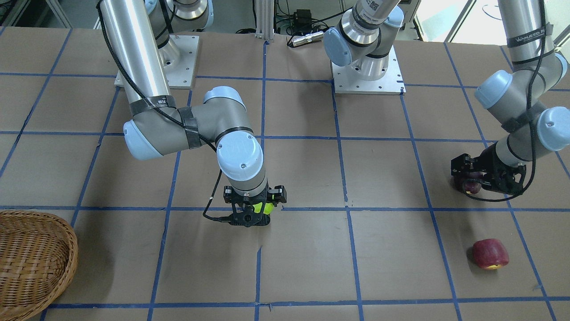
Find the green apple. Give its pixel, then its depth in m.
(258, 206), 0.649 m
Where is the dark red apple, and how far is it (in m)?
(459, 181), 0.877 m
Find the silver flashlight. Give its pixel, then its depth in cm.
(308, 38), 118.6 cm
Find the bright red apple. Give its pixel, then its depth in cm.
(490, 254), 75.5 cm
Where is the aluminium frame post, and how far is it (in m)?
(265, 9), 1.086 m
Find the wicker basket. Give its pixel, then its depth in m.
(39, 253), 0.752 m
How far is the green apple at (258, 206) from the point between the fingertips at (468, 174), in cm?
61.9
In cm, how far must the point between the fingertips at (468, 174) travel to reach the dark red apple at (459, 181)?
3.1
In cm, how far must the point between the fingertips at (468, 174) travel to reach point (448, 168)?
7.6
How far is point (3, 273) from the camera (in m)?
0.721
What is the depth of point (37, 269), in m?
0.736
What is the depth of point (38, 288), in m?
0.716
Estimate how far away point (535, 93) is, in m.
0.632
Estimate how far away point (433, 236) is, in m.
0.834
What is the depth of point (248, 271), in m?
0.768
